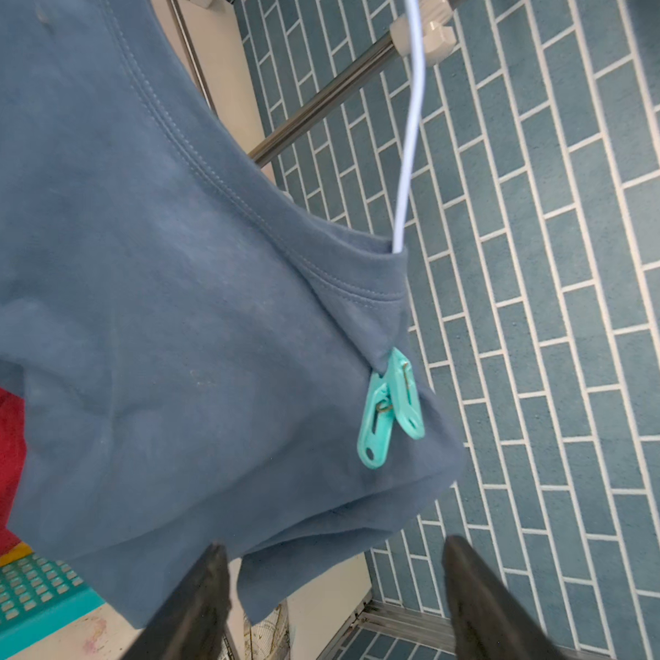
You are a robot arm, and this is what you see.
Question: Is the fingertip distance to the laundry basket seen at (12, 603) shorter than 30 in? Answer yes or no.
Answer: yes

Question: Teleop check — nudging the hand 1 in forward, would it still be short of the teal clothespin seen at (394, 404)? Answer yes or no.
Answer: yes

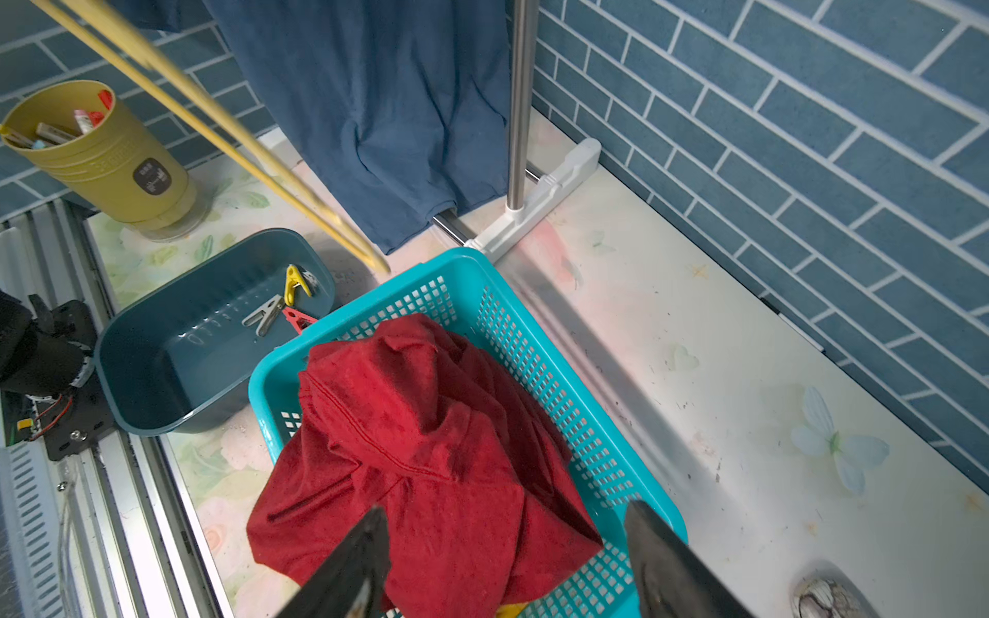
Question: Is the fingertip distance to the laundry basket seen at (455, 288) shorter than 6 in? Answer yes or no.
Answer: no

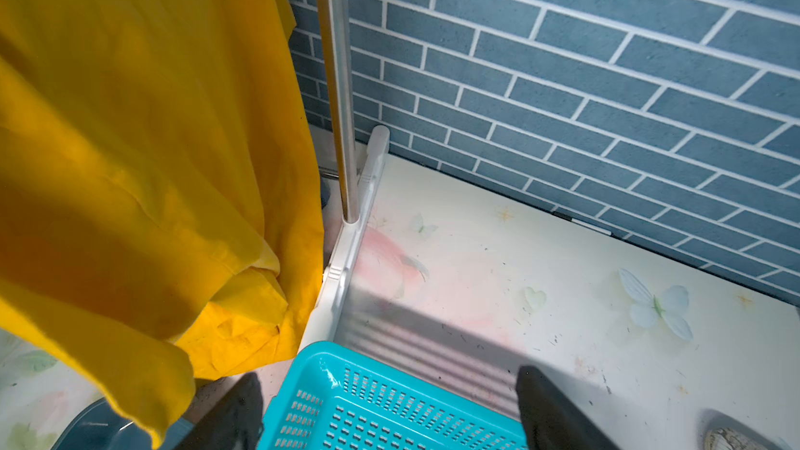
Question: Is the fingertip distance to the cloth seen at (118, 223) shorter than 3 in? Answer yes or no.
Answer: no

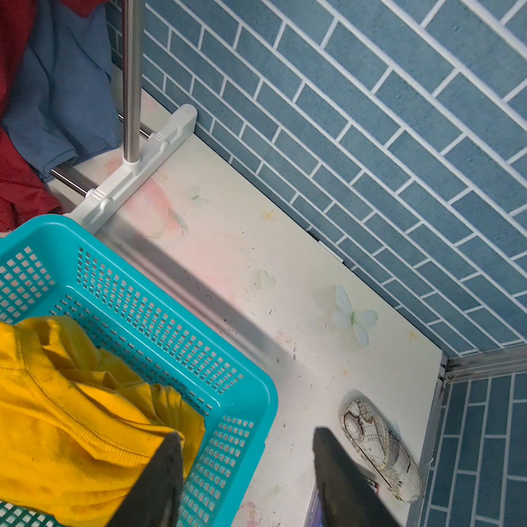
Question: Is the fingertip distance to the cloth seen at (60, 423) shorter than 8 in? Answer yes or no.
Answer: no

